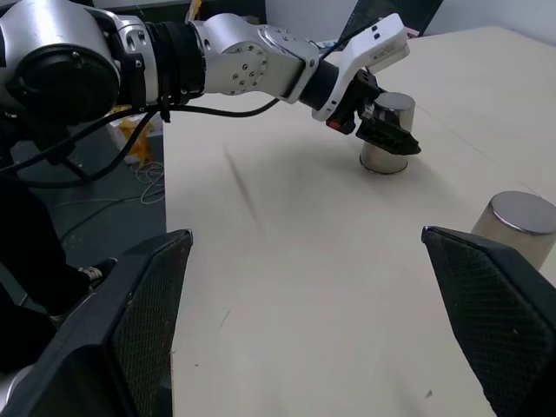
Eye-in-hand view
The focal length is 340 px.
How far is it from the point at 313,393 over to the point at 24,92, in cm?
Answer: Best guess: 27.5 cm.
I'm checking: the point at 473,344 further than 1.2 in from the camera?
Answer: Yes.
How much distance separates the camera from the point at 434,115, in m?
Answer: Maybe 0.493 m.
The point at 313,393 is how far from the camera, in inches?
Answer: Looks like 8.9 in.
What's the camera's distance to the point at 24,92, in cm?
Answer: Its depth is about 22.2 cm.
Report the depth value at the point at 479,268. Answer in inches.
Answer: About 3.0 in from the camera.
